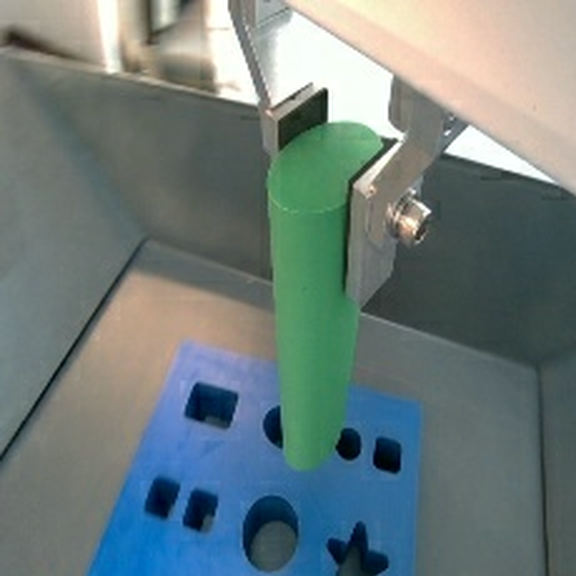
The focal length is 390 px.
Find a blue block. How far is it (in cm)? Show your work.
Location: (211, 472)
Edges: (120, 491), (418, 505)
Apparent span = sqrt((418 - 120)^2 + (505 - 491)^2) = 298 px
Real span ≈ 23.4 cm
Distance from the camera = focal length * real span / apparent span = 390 * 23.4 / 298 = 30.6 cm
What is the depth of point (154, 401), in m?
0.398
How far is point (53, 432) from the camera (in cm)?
38.1
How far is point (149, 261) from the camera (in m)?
0.490
